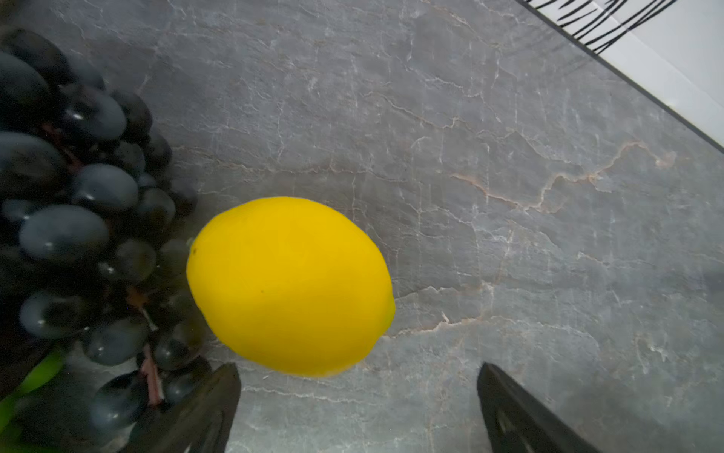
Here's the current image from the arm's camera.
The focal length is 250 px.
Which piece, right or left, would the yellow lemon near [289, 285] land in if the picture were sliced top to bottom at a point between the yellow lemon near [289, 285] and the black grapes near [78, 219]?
right
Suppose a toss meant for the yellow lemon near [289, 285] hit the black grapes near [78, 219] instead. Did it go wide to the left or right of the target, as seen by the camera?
left
